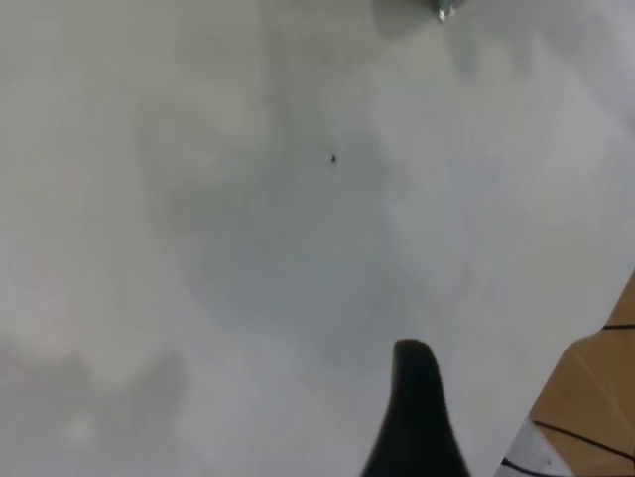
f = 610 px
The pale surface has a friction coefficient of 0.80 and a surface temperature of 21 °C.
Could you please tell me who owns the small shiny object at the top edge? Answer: Sorry, I can't tell from the photo.
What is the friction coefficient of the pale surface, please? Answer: 0.80
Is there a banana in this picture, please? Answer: No, there is no banana in view.
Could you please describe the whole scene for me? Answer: The view is mostly a smooth, pale grey surface with soft shadows and a tiny dark speck on it. A blurry dark shape, probably part of the gripper, rises from the bottom edge, and a brown area crossed by black lines is at the lower right. A small, shiny object is partly visible at the top edge.
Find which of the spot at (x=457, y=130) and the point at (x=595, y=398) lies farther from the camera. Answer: The point at (x=595, y=398) sits farther back.
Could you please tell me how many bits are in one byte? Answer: Eight bits.
